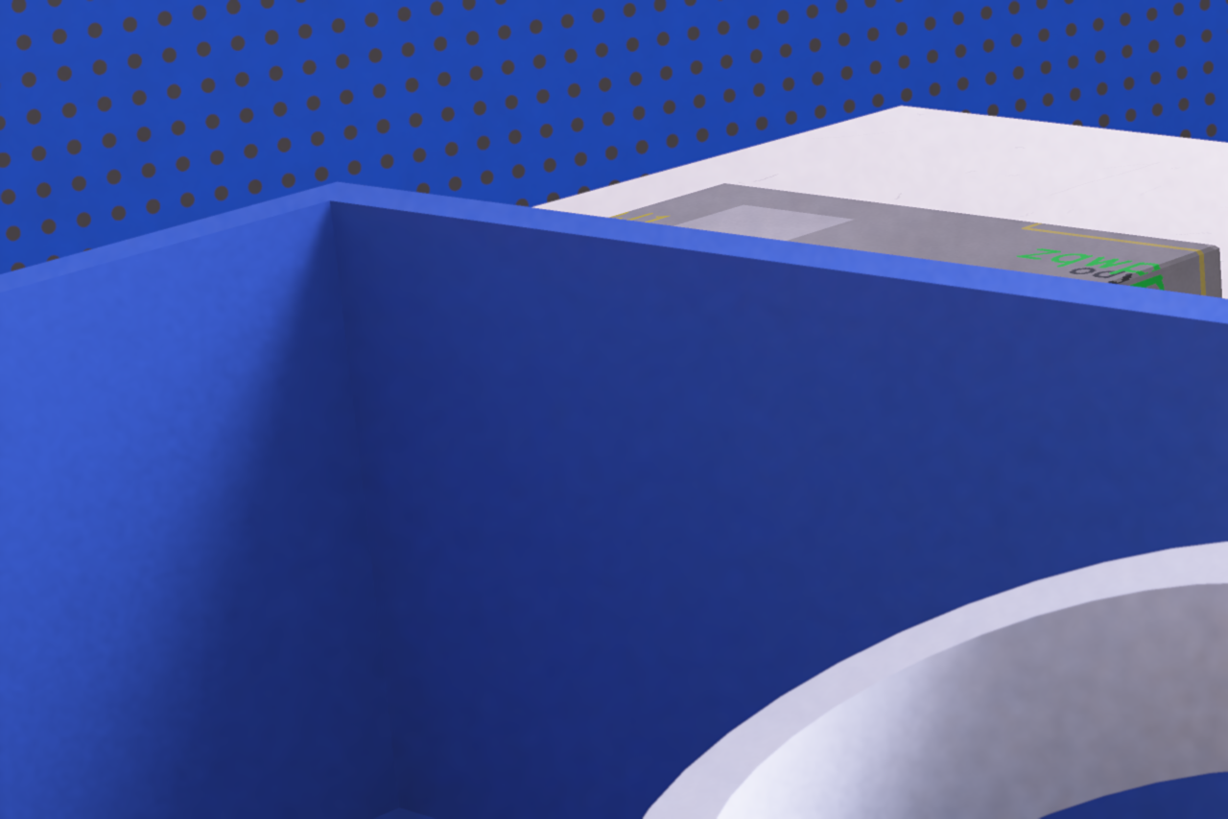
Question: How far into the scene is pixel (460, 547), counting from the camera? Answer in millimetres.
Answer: Around 688 mm.

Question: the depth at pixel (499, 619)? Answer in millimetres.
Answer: I'd say 685 mm.

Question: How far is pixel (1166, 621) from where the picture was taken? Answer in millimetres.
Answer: It's 437 mm away.

